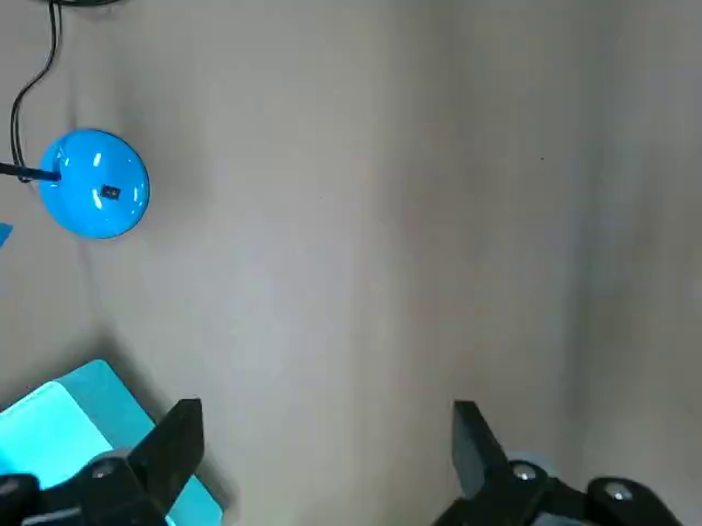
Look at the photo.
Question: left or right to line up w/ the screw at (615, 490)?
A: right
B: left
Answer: A

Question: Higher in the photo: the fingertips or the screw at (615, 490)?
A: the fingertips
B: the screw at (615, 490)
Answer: A

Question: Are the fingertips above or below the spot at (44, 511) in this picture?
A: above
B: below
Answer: A

